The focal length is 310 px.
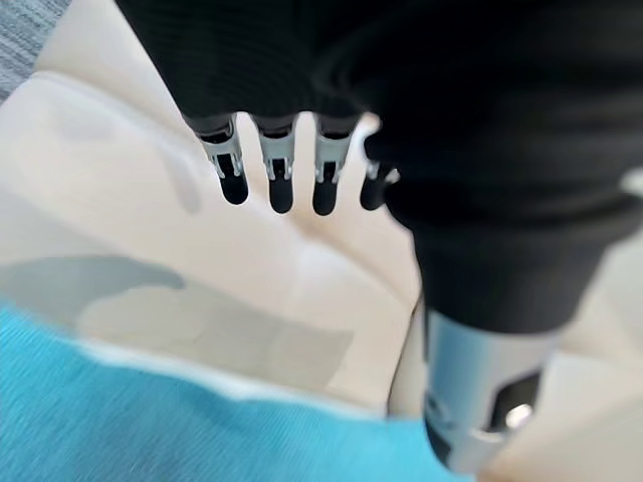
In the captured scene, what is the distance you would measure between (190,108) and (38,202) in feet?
0.577

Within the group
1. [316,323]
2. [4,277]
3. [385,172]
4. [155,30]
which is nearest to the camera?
[155,30]

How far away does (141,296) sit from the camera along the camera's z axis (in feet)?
0.749

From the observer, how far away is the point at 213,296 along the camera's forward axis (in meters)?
0.262

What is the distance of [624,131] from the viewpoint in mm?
42

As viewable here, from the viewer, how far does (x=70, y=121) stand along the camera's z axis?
0.202 m

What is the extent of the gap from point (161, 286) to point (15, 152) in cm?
11.8

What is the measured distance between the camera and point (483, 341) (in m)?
0.064

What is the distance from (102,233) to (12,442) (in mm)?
125

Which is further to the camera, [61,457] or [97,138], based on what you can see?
[97,138]

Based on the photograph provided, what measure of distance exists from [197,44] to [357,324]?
339mm

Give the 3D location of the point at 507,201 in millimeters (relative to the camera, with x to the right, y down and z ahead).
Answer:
(28, -9, 50)

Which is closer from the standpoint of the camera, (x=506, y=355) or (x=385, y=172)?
(x=506, y=355)

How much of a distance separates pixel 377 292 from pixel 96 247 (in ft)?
0.941

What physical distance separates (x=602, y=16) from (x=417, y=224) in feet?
0.121

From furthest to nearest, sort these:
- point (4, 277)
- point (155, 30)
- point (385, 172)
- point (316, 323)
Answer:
1. point (316, 323)
2. point (4, 277)
3. point (385, 172)
4. point (155, 30)

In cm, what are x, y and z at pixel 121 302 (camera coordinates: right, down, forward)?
(-14.5, 3.1, 22.0)

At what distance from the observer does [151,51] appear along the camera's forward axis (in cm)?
6.9

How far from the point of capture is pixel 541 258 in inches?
2.02

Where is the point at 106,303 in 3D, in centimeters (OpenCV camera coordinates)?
(-15.1, 3.0, 21.5)

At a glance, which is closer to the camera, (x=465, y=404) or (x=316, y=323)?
(x=465, y=404)

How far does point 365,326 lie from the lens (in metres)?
0.385

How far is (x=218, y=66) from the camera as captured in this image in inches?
2.79
